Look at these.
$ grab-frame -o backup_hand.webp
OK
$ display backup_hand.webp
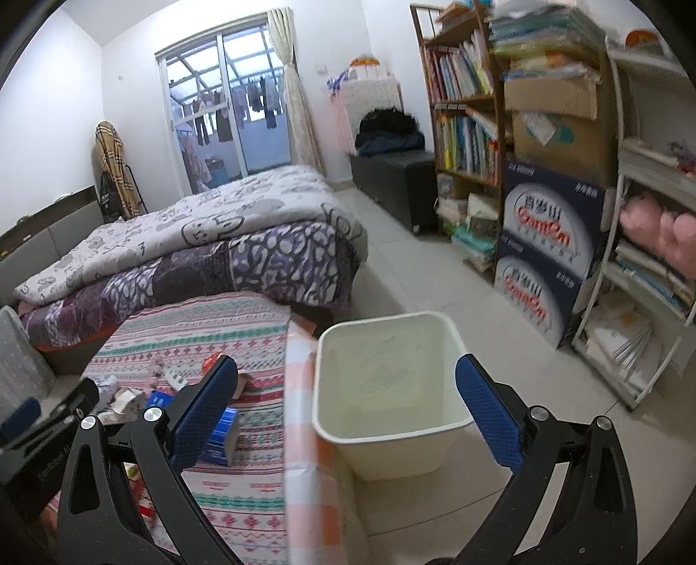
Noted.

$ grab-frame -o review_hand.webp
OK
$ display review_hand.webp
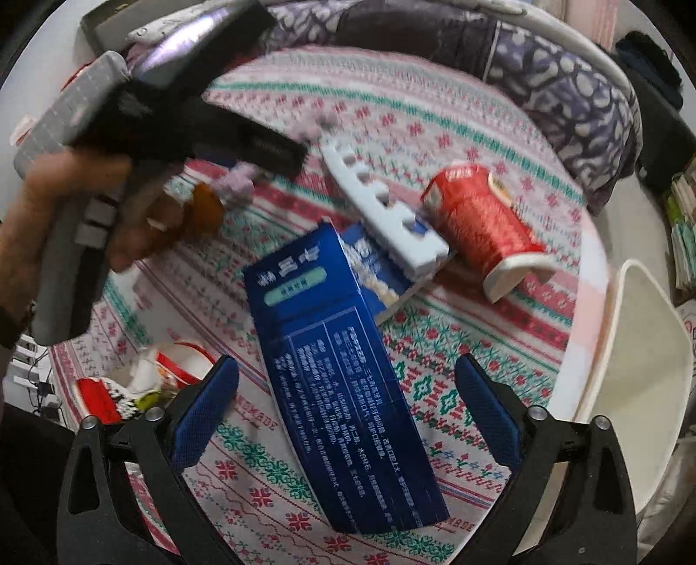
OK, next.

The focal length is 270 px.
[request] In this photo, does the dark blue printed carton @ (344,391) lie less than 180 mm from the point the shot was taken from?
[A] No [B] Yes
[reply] [B] Yes
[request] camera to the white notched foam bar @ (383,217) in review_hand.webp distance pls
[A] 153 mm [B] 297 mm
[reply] [A] 153 mm
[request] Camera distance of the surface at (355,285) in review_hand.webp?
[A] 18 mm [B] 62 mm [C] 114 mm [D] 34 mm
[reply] [C] 114 mm
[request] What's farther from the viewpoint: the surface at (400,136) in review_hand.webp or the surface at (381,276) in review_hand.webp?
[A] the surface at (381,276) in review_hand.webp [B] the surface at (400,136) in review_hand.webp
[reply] [B] the surface at (400,136) in review_hand.webp
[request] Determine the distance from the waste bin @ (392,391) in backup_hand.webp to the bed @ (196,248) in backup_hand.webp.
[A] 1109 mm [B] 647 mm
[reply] [B] 647 mm
